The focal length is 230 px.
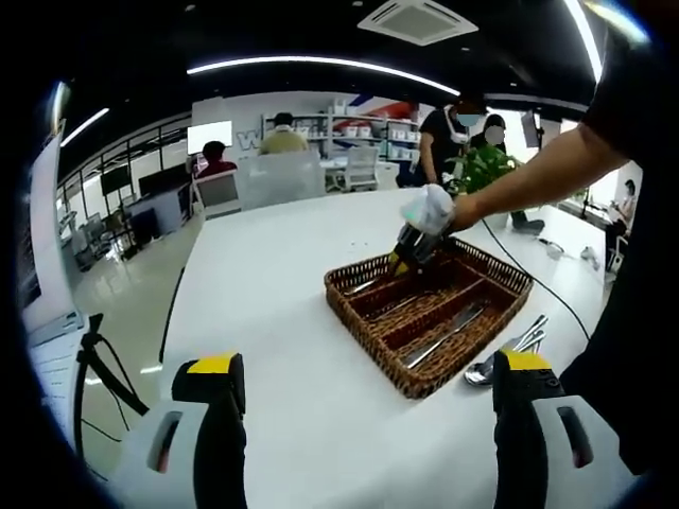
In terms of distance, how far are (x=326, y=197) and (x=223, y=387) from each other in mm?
1077

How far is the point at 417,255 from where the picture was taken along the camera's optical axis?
1.321 feet

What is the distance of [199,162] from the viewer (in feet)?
6.489

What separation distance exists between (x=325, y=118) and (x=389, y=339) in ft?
14.986

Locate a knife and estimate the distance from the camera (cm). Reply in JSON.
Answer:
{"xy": [444, 334], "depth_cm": 31.5}

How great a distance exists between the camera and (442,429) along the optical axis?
186 mm

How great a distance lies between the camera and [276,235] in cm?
65.5

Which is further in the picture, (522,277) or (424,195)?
(522,277)

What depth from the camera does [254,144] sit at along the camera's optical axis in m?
3.555

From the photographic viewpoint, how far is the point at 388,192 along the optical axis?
3.931 ft

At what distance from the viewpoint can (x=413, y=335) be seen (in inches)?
12.00

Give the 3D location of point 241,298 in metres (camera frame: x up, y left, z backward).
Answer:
(-0.074, 0.231, -0.388)

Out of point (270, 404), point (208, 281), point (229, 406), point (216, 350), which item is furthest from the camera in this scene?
point (208, 281)

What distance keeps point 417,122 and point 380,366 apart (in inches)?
212.69

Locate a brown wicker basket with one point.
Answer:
(366, 318)

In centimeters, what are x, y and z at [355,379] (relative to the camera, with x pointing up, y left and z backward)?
(-15.1, 0.5, -25.7)

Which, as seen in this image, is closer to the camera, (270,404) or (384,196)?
(270,404)

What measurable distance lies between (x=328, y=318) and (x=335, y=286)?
0.068m

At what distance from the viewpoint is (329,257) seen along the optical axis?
1.762 ft

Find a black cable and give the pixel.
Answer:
[561, 301]
